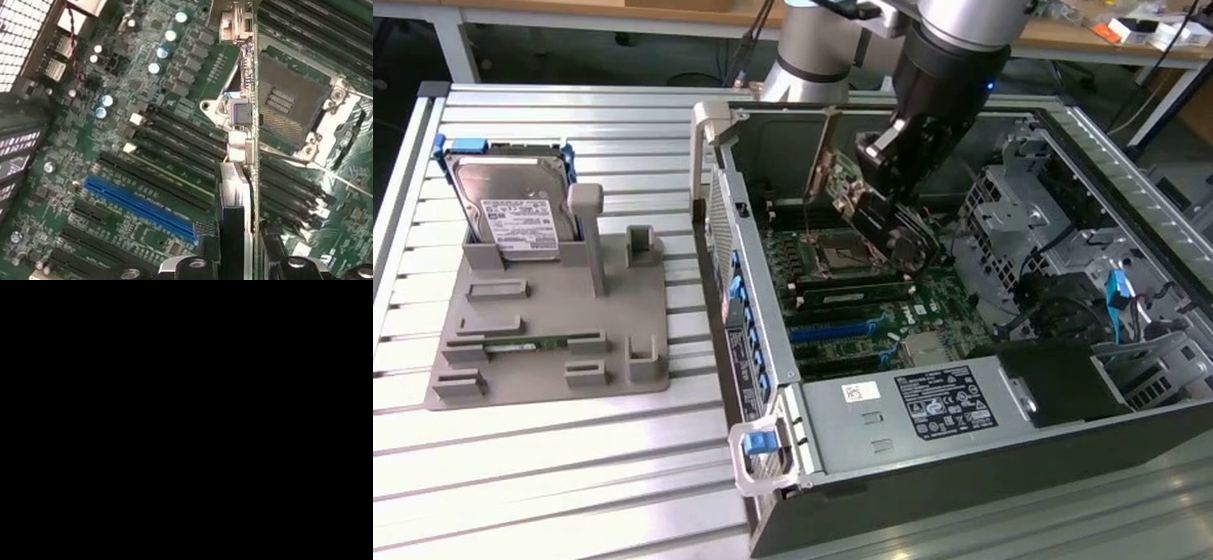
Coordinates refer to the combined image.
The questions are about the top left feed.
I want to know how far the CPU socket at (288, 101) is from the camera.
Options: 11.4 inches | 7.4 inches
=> 11.4 inches
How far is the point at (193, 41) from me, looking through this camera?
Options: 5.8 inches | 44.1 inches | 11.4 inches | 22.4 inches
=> 11.4 inches
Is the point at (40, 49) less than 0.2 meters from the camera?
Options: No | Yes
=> No
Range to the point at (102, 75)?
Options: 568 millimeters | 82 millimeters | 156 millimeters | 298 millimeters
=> 298 millimeters
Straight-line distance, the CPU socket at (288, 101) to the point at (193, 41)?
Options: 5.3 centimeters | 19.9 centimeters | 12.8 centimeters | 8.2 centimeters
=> 8.2 centimeters
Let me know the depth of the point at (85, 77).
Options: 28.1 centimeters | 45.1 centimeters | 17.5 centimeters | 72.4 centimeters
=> 28.1 centimeters
